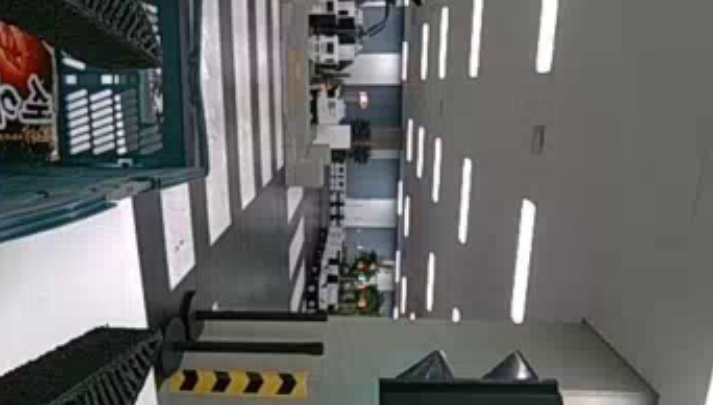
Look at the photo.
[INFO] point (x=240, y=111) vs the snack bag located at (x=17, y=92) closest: The snack bag located at (x=17, y=92)
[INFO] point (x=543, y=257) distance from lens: 4.0 m
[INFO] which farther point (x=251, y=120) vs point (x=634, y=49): Point (x=251, y=120)
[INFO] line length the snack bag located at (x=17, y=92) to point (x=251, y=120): 4.2 m
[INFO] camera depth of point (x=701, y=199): 2.2 m
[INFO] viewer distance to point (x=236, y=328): 3.1 m
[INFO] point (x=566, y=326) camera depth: 3.2 m
